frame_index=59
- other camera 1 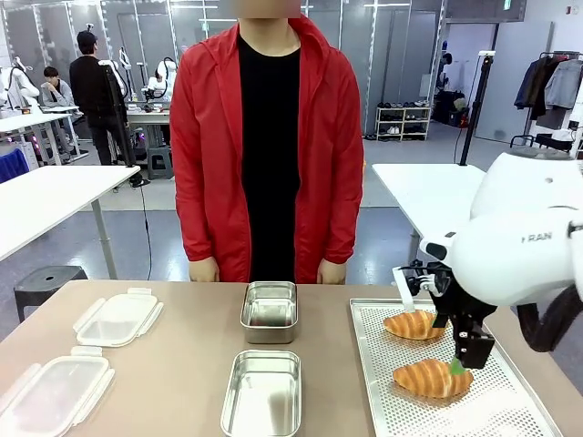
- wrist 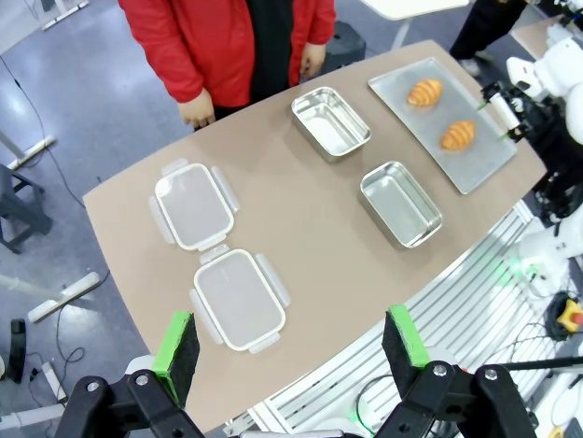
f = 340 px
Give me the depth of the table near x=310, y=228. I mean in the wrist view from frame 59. 28.5 inches.
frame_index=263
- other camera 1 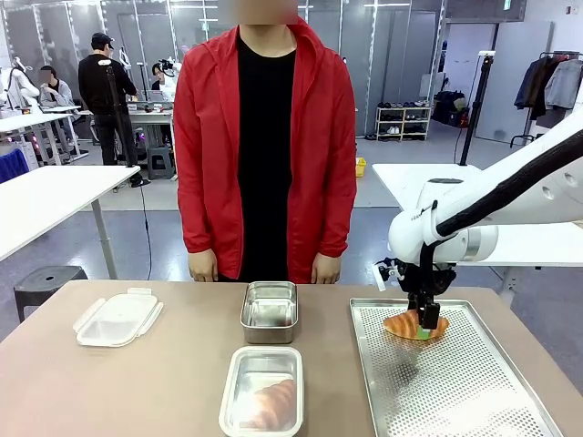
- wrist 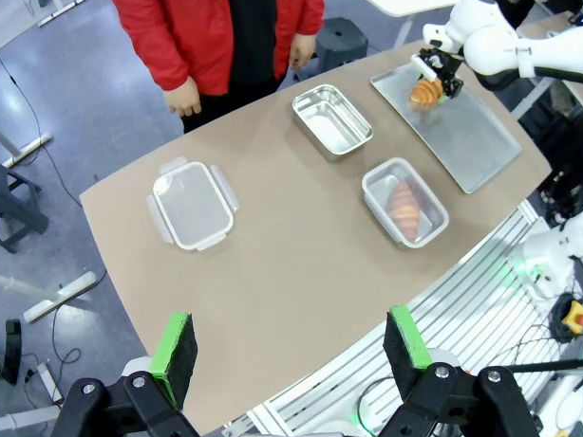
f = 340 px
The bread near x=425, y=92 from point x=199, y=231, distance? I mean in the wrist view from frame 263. 27.1 inches.
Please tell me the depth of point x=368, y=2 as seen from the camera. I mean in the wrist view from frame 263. 95.0 inches.
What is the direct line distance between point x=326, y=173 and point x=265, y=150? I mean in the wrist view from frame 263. 5.8 inches.
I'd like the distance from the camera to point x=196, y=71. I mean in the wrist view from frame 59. 28.6 inches.
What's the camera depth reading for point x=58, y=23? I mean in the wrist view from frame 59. 85.6 inches.
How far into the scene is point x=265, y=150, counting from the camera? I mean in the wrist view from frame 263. 30.9 inches.
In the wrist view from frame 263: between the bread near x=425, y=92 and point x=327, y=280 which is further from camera The bread near x=425, y=92.
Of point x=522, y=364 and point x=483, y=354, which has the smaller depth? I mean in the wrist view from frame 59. Point x=522, y=364.
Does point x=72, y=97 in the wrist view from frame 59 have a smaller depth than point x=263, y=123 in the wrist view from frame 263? No.
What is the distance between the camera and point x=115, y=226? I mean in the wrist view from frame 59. 27.1 inches.
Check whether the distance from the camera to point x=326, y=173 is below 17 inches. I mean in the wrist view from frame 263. No.
